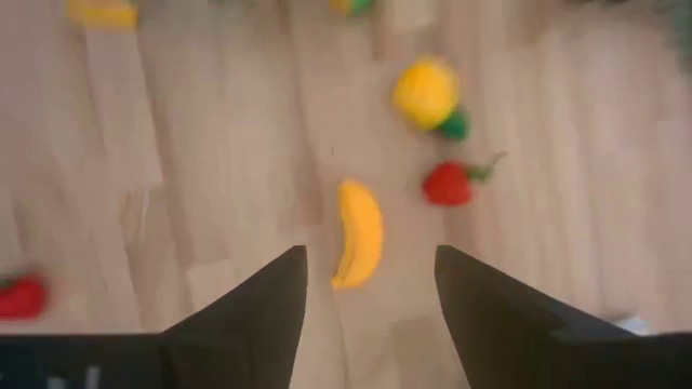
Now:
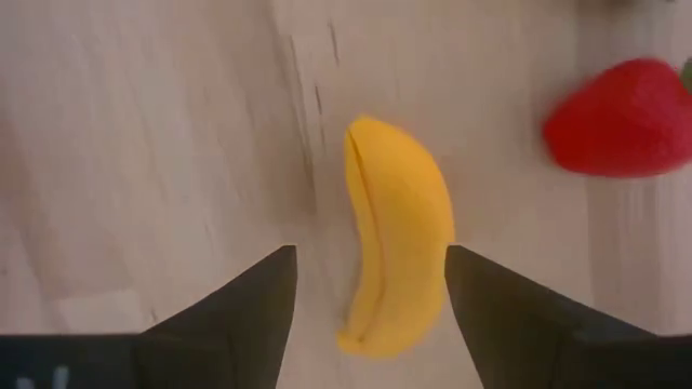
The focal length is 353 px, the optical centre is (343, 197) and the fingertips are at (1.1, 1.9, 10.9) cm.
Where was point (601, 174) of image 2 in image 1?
[445, 204]
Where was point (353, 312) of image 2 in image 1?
[340, 265]
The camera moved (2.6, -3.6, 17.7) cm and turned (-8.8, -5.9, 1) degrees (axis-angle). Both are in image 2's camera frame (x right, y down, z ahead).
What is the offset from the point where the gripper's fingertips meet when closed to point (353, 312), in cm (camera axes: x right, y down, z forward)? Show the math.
Same point in image 1: (340, 265)
Lens distortion: small
With the camera's turn undone = (340, 265) rotated by (8.8, 5.9, -1) degrees = (377, 210)
Parallax in y = 210 − 312 = -102 px
Pixels from centre = 210 − 197 = 13 px
Depth = (focal length × move down − pixels from centre × move ahead) ÷ parallax = (353 × (-3.6) − 13 × 17.7) ÷ (-102) = (-1270.8 − 230.1) ÷ (-102) = -1500.9 ÷ (-102) = 14.7 cm
Right of the camera = (x − centre x) × depth ÷ focal length = (353 − 343) × 14.7 ÷ 353 = 0.4 cm
Down from the camera = (y − centre y) × depth ÷ focal length = (312 − 197) × 14.7 ÷ 353 = 4.8 cm
Offset = (right, down, depth) − fingertips = (0.4, 4.8, 14.7) − (1.1, 1.9, 10.9) = (-0.7, 2.9, 3.8) cm
Would the fingertips close on that exact spot? no
